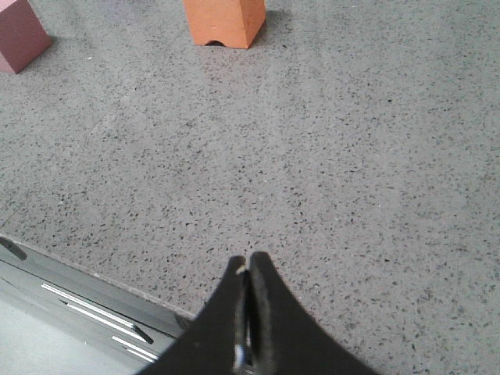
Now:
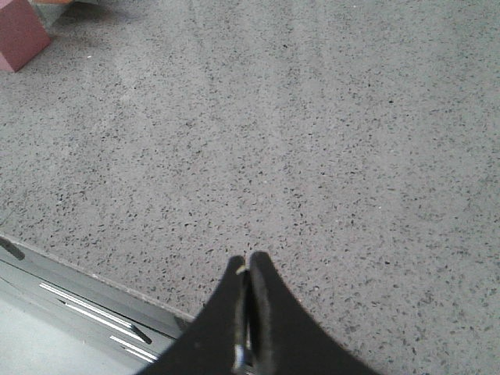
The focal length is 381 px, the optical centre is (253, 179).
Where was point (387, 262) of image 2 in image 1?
[386, 260]
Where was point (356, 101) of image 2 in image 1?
[355, 101]
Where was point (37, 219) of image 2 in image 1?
[39, 220]
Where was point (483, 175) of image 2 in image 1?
[481, 173]
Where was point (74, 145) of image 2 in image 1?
[75, 146]
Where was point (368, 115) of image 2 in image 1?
[367, 114]
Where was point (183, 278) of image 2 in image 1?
[184, 277]
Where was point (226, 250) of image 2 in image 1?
[227, 249]
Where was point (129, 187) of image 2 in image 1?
[130, 187]
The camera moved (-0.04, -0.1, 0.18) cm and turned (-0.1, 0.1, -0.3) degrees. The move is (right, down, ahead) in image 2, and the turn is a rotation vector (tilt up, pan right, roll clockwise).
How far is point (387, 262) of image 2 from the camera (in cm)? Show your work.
In image 1: (386, 260)
Lens distortion: small
Corrected for the turn = (386, 260) rotated by (0.1, -0.1, 0.3) degrees = (385, 260)
Shift in x = 385 - 387 = -2 px, too small to triangulate
Depth by eye ≈ 22.1 cm
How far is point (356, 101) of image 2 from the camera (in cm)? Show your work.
In image 1: (355, 101)
Lens distortion: small
Corrected for the turn = (355, 101) rotated by (0.1, -0.1, 0.3) degrees = (355, 101)
Shift in x = 355 - 356 = -1 px, too small to triangulate
Depth by eye ≈ 31.2 cm
